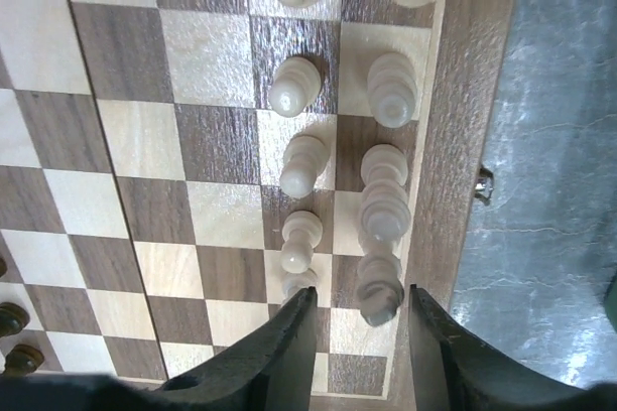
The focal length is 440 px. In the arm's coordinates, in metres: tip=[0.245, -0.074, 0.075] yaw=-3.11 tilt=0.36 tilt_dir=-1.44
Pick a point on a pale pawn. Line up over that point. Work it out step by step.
Pale pawn: at (302, 226)
Where the gripper would land: (362, 297)
Gap right in the picture: about -0.026 m
Gap up in the picture: about 0.009 m
Picture right, in the arm's axes = (cos(yaw), sin(yaw)) = (cos(-3.11), sin(-3.11)) = (-1.000, -0.032)
Picture up, in the arm's axes = (-sin(yaw), cos(yaw)) = (0.032, -1.000)
Move = gap right * picture right + gap up * picture up = -0.026 * (-1.000, -0.032) + 0.009 * (0.032, -1.000) = (0.026, -0.008) m
Target = tip + move = (0.245, -0.074) + (0.026, -0.008) = (0.271, -0.082) m
Distance to move = sqrt(0.026^2 + (-0.008)^2) = 0.027 m
Lined up before moving (within 0.02 m)? 0.027 >= 0.02, so no
